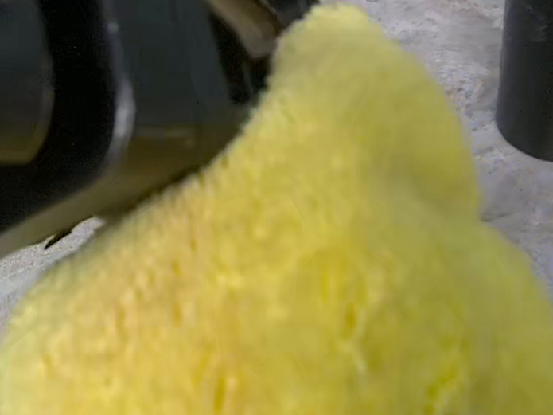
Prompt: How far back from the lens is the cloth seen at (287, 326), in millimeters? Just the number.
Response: 55

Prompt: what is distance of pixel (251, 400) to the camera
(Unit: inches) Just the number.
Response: 2

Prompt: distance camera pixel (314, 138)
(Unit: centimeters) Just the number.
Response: 6

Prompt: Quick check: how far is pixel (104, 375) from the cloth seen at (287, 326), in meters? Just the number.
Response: 0.02

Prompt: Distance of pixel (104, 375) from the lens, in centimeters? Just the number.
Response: 5

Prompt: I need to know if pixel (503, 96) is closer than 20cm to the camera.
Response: no

